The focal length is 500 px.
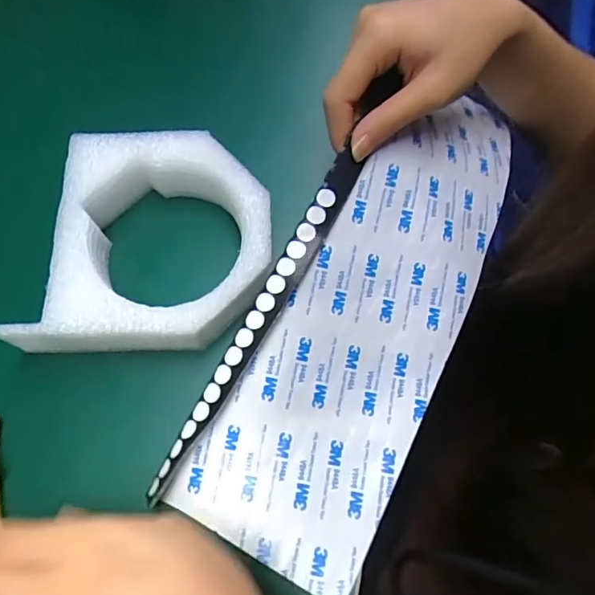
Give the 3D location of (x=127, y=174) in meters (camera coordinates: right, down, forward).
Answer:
(-0.098, -0.071, 0.284)

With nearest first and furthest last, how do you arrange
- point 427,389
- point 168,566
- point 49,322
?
point 168,566
point 49,322
point 427,389

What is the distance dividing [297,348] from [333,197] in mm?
82

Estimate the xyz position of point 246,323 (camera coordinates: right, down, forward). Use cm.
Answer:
(-2.6, 1.3, 25.7)

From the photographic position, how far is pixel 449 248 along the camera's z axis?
0.285 meters

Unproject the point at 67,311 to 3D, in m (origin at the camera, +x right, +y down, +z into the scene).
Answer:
(-0.117, 0.007, 0.249)

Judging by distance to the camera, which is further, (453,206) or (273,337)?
(453,206)

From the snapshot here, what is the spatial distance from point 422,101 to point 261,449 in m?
0.196

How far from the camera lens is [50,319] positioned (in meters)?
0.247

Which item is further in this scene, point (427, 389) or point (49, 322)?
point (427, 389)

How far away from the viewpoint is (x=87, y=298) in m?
0.253

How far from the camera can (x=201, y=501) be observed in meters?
0.252

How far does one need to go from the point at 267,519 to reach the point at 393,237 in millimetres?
162

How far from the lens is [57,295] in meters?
0.253

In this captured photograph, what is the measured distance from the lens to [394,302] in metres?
0.277

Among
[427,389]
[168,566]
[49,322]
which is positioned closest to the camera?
[168,566]

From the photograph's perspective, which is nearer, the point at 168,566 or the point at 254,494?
the point at 168,566

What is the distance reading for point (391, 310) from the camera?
276 mm

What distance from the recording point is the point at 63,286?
0.836 feet

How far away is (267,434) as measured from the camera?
10.29 inches

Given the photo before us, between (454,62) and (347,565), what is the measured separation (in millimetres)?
249

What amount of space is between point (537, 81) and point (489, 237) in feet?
0.339
